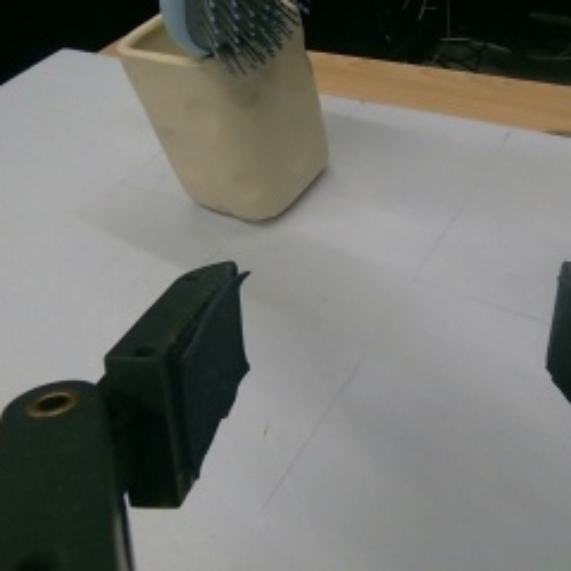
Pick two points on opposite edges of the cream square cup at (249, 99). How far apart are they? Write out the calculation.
Actual size ≈ 9.6 cm
Opposite edges: (160, 144), (309, 69)
Size in pixels = √((309 − 160)² + (144 − 69)²) = 167 px
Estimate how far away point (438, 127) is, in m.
0.368
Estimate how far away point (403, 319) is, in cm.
26.0
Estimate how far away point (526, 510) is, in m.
0.192
